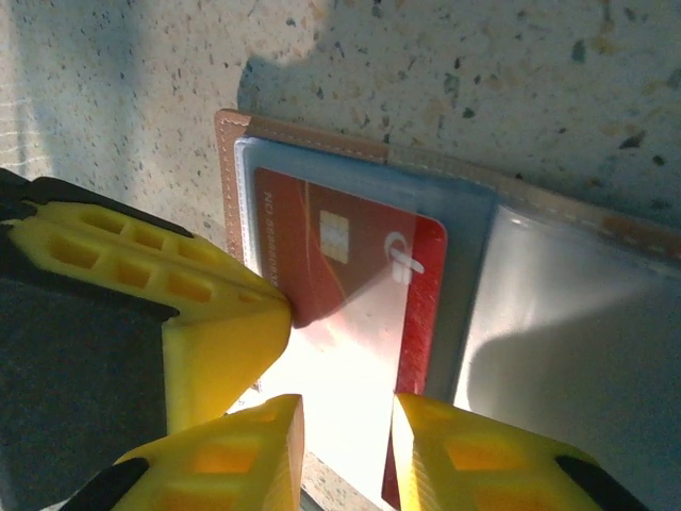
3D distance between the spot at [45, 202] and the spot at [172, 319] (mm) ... 48
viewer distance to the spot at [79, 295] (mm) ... 72
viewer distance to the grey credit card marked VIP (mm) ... no grey credit card marked VIP in this image
